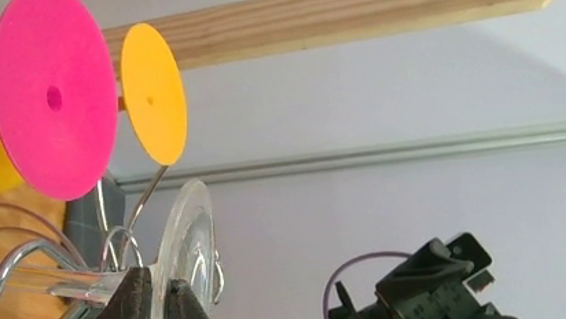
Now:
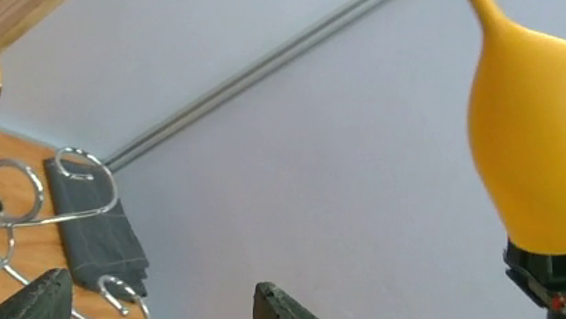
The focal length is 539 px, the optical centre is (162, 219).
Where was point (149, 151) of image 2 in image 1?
[165, 190]
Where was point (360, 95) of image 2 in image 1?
[383, 231]
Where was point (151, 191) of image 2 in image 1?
[153, 228]
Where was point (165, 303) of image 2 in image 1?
out of view
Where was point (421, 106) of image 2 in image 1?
hidden
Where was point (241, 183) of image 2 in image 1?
[241, 260]
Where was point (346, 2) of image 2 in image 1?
[405, 143]
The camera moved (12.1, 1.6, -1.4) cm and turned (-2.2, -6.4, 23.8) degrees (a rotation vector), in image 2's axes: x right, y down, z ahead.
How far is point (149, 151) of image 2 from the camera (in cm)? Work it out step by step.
Same point in image 1: (165, 190)
Lens distortion: small
Without the rotation = (165, 190) rotated by (2.2, 6.4, -23.8) degrees = (207, 158)
Disparity in x = 207 - 149 = 58 px
Pixels from centre = 207 - 162 = 45 px
Depth = (focal length × move right - pixels from centre × move ahead) / disparity = (539 × 12.1 - 45 × (-1.4)) / 58 = (6521.9 - (-63)) / 58 = 6584.9 / 58 = 113.5 cm
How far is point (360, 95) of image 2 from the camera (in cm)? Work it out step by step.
Same point in image 1: (383, 231)
Lens distortion: small
Without the rotation = (383, 231) rotated by (2.2, 6.4, -23.8) degrees = (437, 103)
Disparity in x = 437 - 360 = 77 px
Pixels from centre = 437 - 162 = 275 px
Depth = (focal length × move right - pixels from centre × move ahead) / disparity = (539 × 12.1 - 275 × (-1.4)) / 77 = (6521.9 - (-385)) / 77 = 6906.9 / 77 = 89.7 cm
